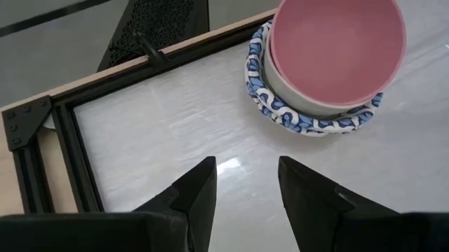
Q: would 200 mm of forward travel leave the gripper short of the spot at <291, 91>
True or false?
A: false
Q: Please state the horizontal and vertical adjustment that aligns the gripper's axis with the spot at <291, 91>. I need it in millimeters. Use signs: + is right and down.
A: [61, -7]
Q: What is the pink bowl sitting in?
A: The pink bowl is sitting in a blue and white patterned bowl.
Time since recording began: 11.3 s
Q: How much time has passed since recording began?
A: 11.3 s
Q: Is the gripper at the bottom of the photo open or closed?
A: Open
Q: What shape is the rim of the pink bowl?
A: Round
